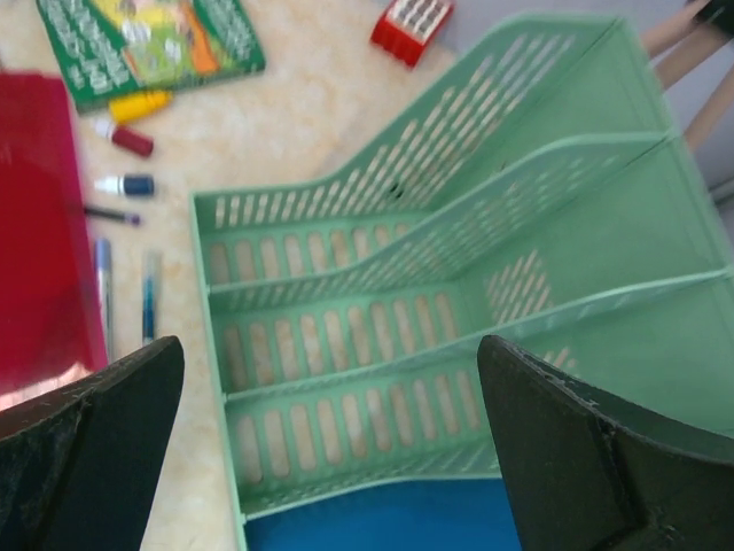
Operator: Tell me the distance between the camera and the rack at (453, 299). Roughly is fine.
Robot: 516 mm
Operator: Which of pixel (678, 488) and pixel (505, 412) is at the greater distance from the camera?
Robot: pixel (505, 412)
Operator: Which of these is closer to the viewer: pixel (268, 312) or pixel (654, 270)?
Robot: pixel (654, 270)
